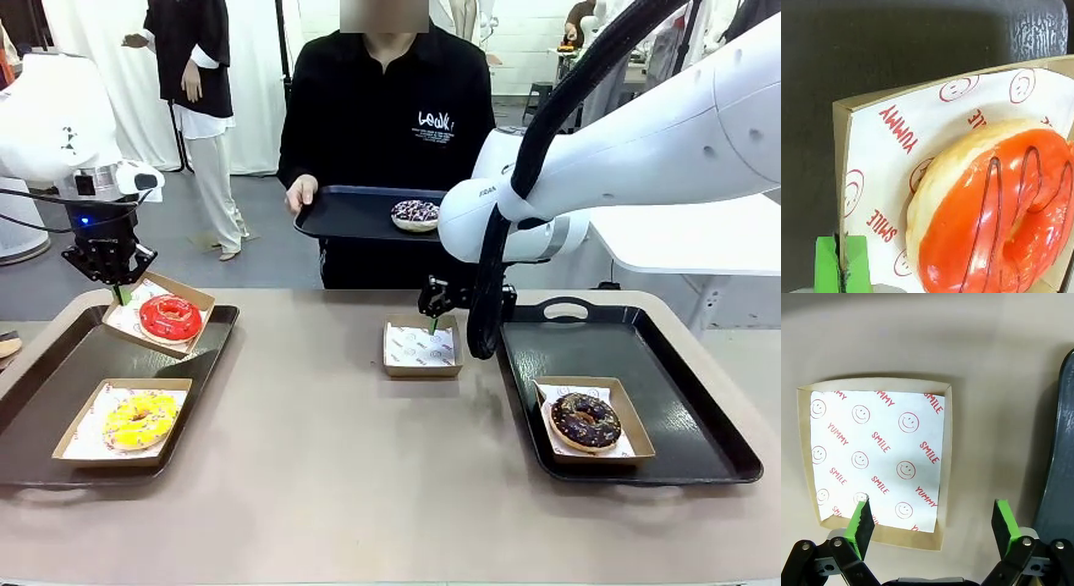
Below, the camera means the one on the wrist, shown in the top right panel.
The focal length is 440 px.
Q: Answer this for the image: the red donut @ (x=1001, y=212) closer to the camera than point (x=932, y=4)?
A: Yes.
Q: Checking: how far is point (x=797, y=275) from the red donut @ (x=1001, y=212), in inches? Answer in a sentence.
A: The red donut @ (x=1001, y=212) lies at a distance from point (x=797, y=275) of about 7.4 inches.
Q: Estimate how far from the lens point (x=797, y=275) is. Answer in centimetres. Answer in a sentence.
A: In camera coordinates, point (x=797, y=275) has a depth of 28.9 centimetres.
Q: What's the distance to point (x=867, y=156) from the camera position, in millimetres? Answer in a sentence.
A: Point (x=867, y=156) lies at roughly 140 millimetres from the camera.
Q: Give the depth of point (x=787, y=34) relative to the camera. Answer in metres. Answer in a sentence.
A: Relative to the camera, point (x=787, y=34) sits at a depth of 0.227 metres.
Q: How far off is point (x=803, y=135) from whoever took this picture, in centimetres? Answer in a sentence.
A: Point (x=803, y=135) lies at roughly 25.1 centimetres from the camera.
